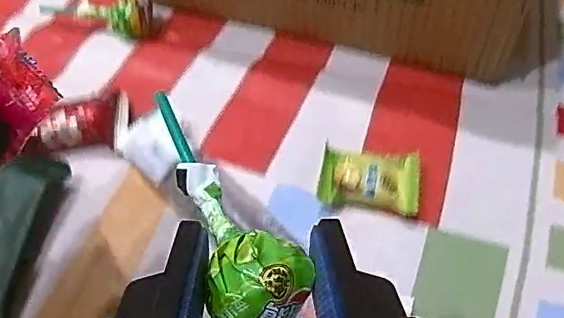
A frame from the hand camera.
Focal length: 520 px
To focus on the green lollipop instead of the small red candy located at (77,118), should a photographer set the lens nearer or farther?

nearer

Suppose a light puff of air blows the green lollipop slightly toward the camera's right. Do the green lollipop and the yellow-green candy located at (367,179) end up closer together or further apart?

closer together

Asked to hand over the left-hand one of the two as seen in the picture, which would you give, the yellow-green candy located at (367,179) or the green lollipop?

the green lollipop

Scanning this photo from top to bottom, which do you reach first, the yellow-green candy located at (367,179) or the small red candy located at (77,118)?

the small red candy

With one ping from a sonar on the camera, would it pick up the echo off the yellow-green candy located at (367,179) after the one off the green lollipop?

yes

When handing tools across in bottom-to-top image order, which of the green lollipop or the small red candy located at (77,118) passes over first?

the green lollipop

